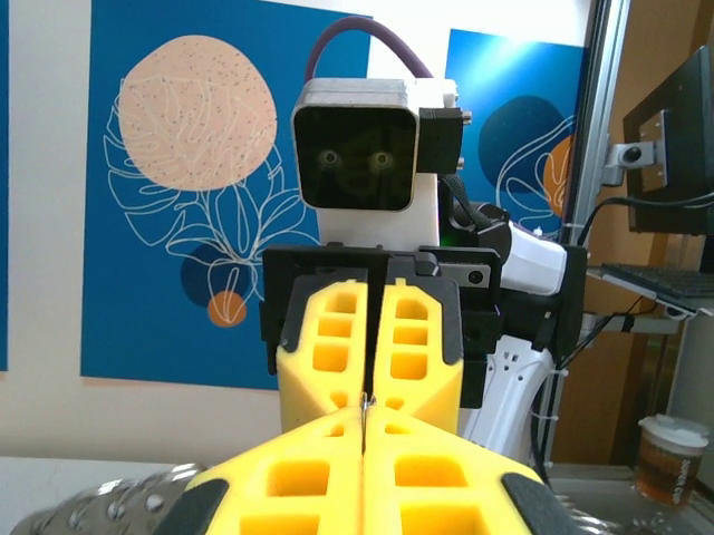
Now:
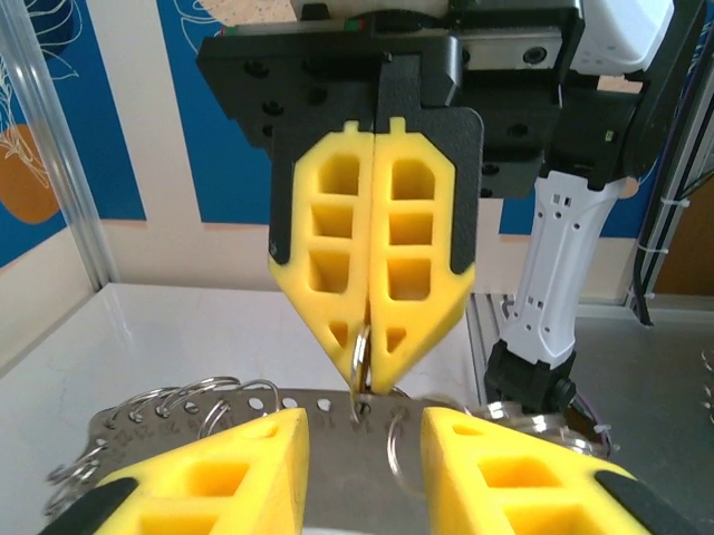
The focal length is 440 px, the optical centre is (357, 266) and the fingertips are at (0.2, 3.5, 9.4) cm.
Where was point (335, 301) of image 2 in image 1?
[336, 377]
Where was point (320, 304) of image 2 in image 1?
[322, 379]
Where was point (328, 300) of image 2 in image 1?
[330, 376]
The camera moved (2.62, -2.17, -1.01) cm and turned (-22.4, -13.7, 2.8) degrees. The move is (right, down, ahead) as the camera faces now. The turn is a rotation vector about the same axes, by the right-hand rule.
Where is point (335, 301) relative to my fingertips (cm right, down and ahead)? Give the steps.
Match in image 1: (336, 377)
Lens distortion: small
Corrected for the turn = (336, 377) rotated by (22.4, 13.7, -2.8) degrees = (444, 200)
Disparity in x = 444 - 335 = 109 px
Pixels from centre = 444 - 357 = 87 px
Depth = (focal length * move right - pixels from centre * move ahead) / disparity = (440 * 2.62 - 87 * (-1.01)) / 109 = (1152.8 - (-87.87)) / 109 = 1240.67 / 109 = 11.4 cm
Right of the camera = (x - centre x) * depth / focal length = (335 - 357) * 11.4 / 440 = -0.6 cm
Down from the camera = (y - centre y) * depth / focal length = (301 - 266) * 11.4 / 440 = 0.9 cm
From the fingertips = (right, down, depth) - fingertips = (-0.6, 0.9, 11.4) - (0.2, 3.5, 9.4) = (-0.8, -2.6, 2.0) cm
Between the fingers? no
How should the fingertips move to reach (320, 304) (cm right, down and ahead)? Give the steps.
Match in image 1: (322, 379)
Lens distortion: small
Corrected for the turn = (322, 379) rotated by (22.4, 13.7, -2.8) degrees = (430, 203)
Disparity in x = 430 - 320 = 110 px
Pixels from centre = 430 - 357 = 73 px
Depth = (focal length * move right - pixels from centre * move ahead) / disparity = (440 * 2.62 - 73 * (-1.01)) / 110 = (1152.8 - (-73.73)) / 110 = 1226.53 / 110 = 11.2 cm
Right of the camera = (x - centre x) * depth / focal length = (320 - 357) * 11.2 / 440 = -0.9 cm
Down from the camera = (y - centre y) * depth / focal length = (304 - 266) * 11.2 / 440 = 1.0 cm
From the fingertips = (right, down, depth) - fingertips = (-0.9, 1.0, 11.2) - (0.2, 3.5, 9.4) = (-1.1, -2.5, 1.8) cm
Between the fingers? no
